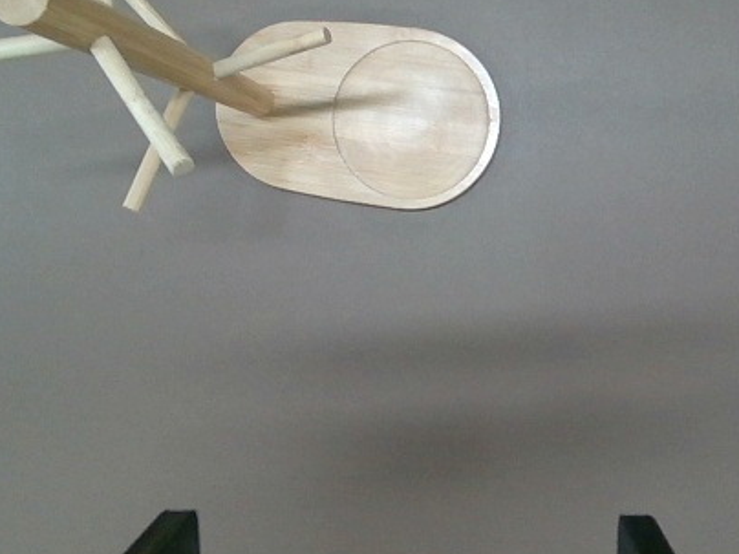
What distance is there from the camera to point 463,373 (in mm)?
558

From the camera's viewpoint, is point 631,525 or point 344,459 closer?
point 631,525

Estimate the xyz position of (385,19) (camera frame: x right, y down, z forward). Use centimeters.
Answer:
(1.2, -19.7, 53.8)

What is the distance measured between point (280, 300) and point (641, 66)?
0.332m

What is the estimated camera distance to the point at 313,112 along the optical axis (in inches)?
21.56

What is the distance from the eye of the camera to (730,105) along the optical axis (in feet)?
1.646

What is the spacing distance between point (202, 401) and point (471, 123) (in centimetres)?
30.9

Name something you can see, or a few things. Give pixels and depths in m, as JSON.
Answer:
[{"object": "rack", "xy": [359, 117], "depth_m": 0.543}]

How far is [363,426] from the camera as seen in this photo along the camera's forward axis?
1.888ft

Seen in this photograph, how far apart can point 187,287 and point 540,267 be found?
28.1 centimetres

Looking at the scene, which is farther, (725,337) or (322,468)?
(322,468)

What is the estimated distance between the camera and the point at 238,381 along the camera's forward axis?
58.8 cm

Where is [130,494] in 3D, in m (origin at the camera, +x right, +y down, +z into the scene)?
(-0.195, 0.179, 0.614)

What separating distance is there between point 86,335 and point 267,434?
167 mm

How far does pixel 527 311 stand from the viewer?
0.544 metres

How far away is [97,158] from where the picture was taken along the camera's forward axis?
0.587 meters

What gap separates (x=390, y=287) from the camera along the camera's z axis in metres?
0.560

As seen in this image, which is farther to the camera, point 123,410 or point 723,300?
point 123,410
